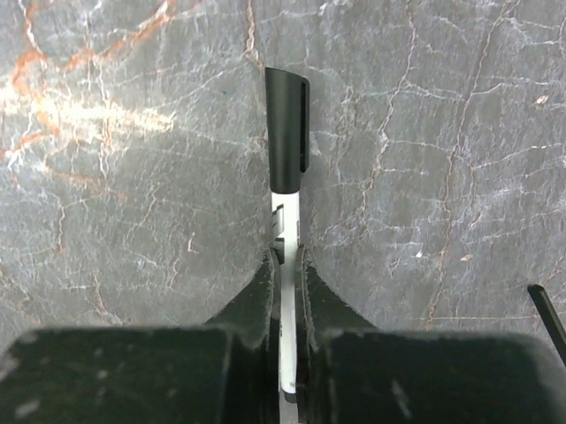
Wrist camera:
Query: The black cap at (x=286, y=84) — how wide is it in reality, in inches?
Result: 0.6 in.
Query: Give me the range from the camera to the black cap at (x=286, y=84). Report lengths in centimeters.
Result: 12.4 cm.
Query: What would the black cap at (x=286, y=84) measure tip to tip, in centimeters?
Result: 4.1 cm.
